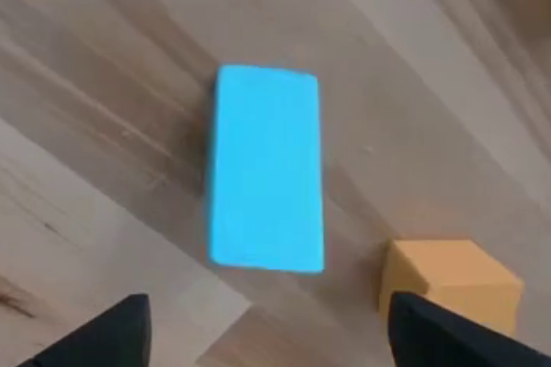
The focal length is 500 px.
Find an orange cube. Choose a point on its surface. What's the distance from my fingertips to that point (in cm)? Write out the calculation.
Where the fingertips would meet: at (276, 312), depth ≈ 10.9 cm
Orange cube: at (451, 288), depth ≈ 14.2 cm
Forward = object depth − fingertip depth = 14.2 − 10.9 = 3.3 cm
Right of the fingertips ≈ 5.3 cm
Down from the fingertips ≈ -0.1 cm
Distance = √(forward² + right² + down²) = √(3.3² + 5.3² + (-0.1)²) = 6.2 cm
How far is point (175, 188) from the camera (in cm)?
16.1
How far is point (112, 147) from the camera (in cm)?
15.4
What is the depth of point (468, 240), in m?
0.18
